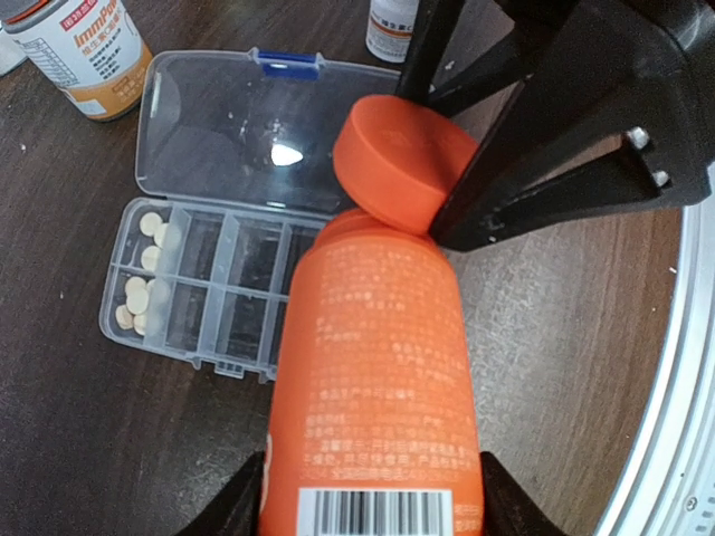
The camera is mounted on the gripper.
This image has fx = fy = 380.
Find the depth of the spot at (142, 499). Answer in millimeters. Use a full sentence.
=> Along the camera's viewing axis, the spot at (142, 499) is 139 mm out.
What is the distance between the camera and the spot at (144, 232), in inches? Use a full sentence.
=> The range from the camera to the spot at (144, 232) is 6.3 in.
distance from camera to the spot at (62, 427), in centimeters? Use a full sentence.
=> Along the camera's viewing axis, the spot at (62, 427) is 14.1 cm out.
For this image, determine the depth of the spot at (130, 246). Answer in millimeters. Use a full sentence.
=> The range from the camera to the spot at (130, 246) is 159 mm.
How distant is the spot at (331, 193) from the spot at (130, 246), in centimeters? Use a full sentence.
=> The spot at (331, 193) lies at a distance from the spot at (130, 246) of about 10.3 cm.
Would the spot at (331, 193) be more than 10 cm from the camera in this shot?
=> yes
